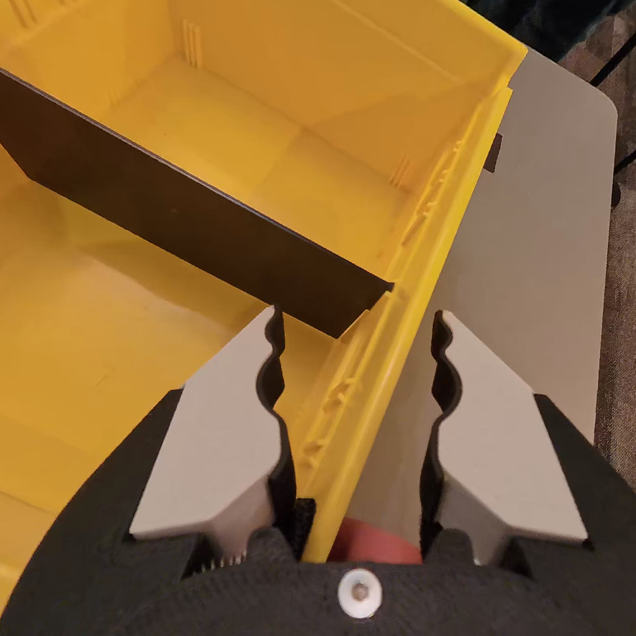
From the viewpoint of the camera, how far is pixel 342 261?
0.142 meters

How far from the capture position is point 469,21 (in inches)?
7.06

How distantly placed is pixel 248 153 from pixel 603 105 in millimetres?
379

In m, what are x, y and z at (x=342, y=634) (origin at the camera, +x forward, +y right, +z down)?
(0.042, 0.003, 0.040)

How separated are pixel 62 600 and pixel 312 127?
271 mm

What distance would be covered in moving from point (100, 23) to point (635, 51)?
291.5 cm

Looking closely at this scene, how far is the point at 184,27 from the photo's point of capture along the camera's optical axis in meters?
0.249

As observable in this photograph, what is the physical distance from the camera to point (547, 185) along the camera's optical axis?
0.987 ft

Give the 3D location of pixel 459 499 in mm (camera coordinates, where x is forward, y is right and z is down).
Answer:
(62, 27, 34)

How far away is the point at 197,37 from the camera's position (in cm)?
25.0

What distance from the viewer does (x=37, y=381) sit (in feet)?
0.586

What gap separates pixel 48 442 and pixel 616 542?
206mm

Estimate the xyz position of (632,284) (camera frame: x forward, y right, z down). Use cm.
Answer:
(127.3, 122.0, -12.6)

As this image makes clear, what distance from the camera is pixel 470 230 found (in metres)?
0.265

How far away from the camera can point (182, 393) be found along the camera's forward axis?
0.093 metres

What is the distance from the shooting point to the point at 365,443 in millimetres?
101

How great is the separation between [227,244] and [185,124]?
0.122m
